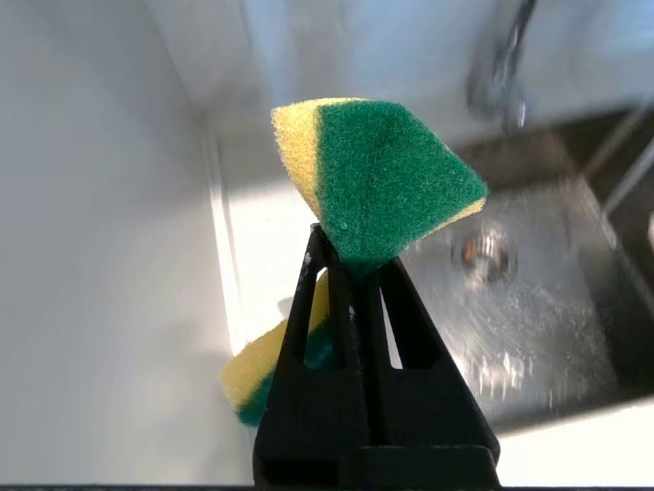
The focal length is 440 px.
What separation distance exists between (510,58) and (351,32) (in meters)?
0.199

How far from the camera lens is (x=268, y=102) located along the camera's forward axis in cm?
59.3

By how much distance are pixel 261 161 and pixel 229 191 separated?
6.1cm

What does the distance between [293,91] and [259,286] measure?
26.0 cm

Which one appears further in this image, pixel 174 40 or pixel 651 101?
pixel 651 101

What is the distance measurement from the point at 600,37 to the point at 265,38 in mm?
496

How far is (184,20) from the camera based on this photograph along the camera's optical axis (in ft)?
1.500

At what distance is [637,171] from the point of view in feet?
2.250

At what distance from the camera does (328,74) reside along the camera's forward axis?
57.9 centimetres

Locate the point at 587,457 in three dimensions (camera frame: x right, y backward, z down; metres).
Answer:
(0.274, -0.478, 0.224)

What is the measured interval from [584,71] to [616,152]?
0.138 metres

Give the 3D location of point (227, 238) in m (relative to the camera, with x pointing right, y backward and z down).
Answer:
(-0.123, -0.540, -0.009)

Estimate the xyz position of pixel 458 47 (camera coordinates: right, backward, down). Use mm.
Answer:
(171, -599, -261)

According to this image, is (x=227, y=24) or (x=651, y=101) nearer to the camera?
(x=227, y=24)

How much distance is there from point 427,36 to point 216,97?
27.5 cm

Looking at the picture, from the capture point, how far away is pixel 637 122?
678 mm

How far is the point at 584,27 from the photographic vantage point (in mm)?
636

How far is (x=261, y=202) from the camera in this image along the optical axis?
1.848 ft

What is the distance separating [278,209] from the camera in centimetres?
56.0

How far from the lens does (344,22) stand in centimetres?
51.6
